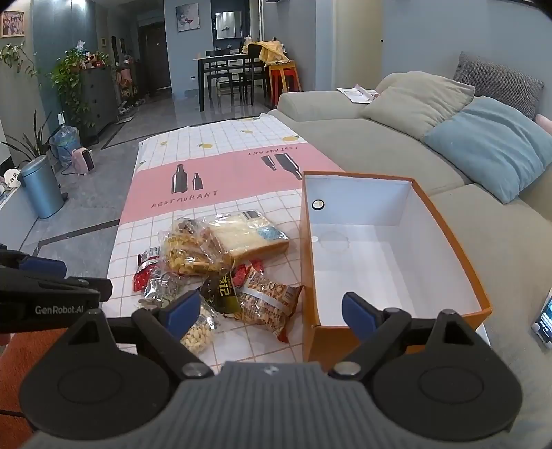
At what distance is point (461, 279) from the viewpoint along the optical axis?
10.56 inches

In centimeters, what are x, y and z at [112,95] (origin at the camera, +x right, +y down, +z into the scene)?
(-234.2, -203.3, 285.9)

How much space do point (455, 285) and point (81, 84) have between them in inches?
129.86

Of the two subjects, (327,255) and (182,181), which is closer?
(327,255)

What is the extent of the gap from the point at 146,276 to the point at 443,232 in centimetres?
46.3

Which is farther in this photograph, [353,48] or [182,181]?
[353,48]

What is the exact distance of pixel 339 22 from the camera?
6.384ft

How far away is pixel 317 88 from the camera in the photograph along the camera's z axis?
94.72 inches

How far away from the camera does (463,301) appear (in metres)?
0.257

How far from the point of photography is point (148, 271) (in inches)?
15.04

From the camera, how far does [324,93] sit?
4.021ft

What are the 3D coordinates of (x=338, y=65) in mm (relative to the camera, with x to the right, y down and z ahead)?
(707, -1788, 2265)

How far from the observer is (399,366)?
54 millimetres

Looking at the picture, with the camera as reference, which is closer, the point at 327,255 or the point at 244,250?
the point at 244,250

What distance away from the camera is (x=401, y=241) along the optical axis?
447 mm

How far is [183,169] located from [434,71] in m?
1.445

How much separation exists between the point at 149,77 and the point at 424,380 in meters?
5.988

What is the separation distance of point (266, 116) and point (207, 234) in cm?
90.1

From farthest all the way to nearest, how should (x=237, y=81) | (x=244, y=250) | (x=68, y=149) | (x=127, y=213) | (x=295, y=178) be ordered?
(x=237, y=81)
(x=68, y=149)
(x=295, y=178)
(x=127, y=213)
(x=244, y=250)

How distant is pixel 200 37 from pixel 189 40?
7.68 inches

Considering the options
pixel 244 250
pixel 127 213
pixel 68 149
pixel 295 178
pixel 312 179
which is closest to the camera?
pixel 244 250

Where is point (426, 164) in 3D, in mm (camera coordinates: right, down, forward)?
(494, -220, 701)

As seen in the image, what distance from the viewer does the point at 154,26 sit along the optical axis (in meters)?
3.565
